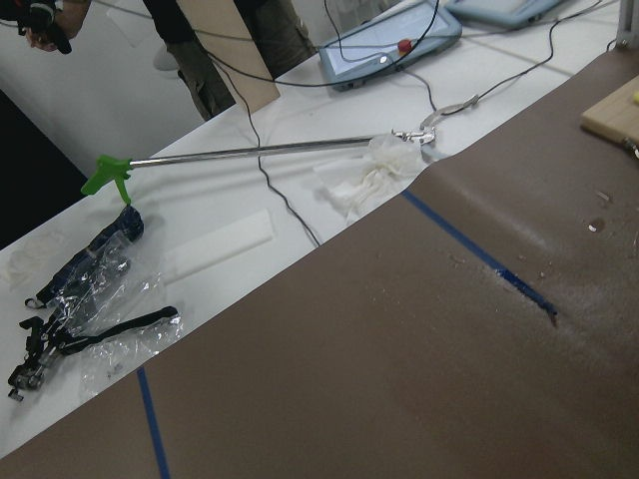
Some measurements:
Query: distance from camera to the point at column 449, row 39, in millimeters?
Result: I'd say 956 mm.
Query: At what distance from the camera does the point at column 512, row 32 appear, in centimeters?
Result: 93 cm, roughly.
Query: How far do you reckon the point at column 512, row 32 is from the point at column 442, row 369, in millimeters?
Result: Just about 779 mm.
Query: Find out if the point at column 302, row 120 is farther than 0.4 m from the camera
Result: Yes
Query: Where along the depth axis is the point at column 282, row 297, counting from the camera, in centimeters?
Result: 56 cm from the camera.
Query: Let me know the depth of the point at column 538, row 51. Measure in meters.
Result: Estimated at 0.86 m.
